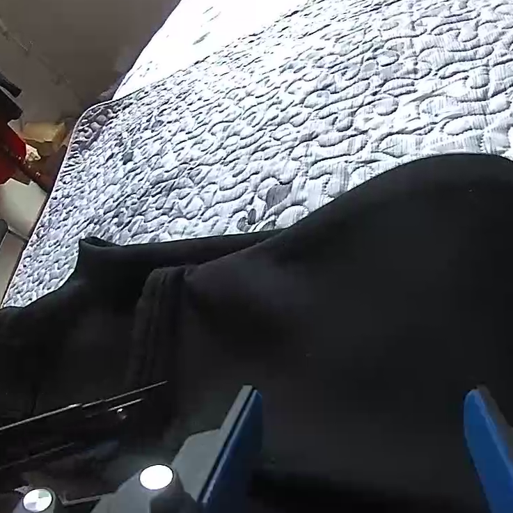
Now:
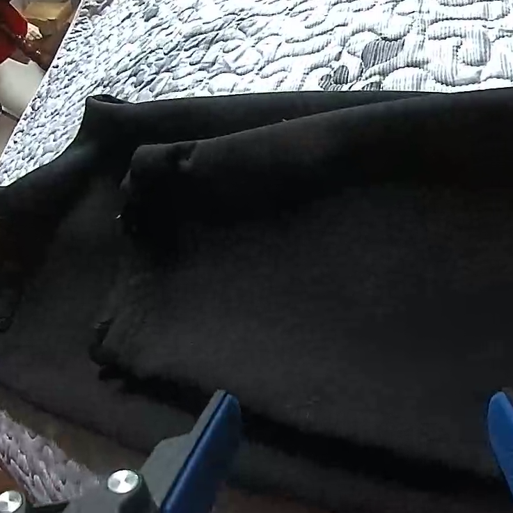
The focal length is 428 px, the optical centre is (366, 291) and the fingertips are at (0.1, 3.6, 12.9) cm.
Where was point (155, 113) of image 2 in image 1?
[135, 253]
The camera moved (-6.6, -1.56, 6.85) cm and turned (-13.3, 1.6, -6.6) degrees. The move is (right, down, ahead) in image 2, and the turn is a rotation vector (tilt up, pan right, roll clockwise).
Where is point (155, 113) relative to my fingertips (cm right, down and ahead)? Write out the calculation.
In image 1: (135, 253)
Lens distortion: too large to triangulate
Depth: about 20.3 cm
Right of the camera: about -11.8 cm
Down from the camera: about -9.9 cm
Offset = (right, down, depth) - fingertips = (-11.8, -9.9, 20.3) - (0.1, 3.6, 12.9) = (-11.9, -13.5, 7.4) cm
Between the fingers? no
